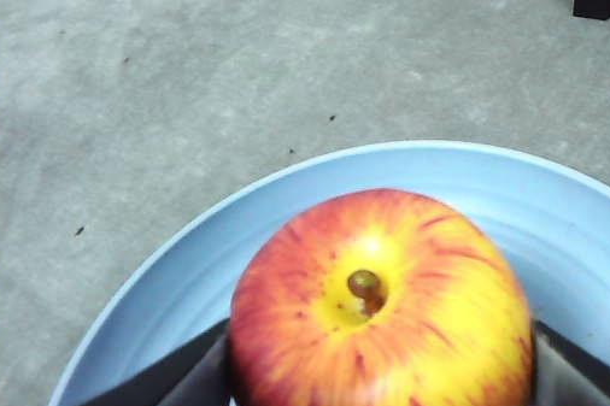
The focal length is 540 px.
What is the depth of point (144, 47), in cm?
32.3
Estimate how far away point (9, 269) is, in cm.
24.0
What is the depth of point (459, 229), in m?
0.125
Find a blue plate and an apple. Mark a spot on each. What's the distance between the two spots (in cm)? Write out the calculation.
Blue plate: at (609, 276), depth ≈ 17.3 cm
Apple: at (379, 334), depth ≈ 10.7 cm
Difference in the image plane ≈ 7.3 cm
Depth difference = 17.3 - 10.7 = 6.6 cm
Straight-line distance = sqrt(difference in the image plane^2 + depth difference^2) = sqrt(7.3^2 + 6.6^2) = 9.8 cm
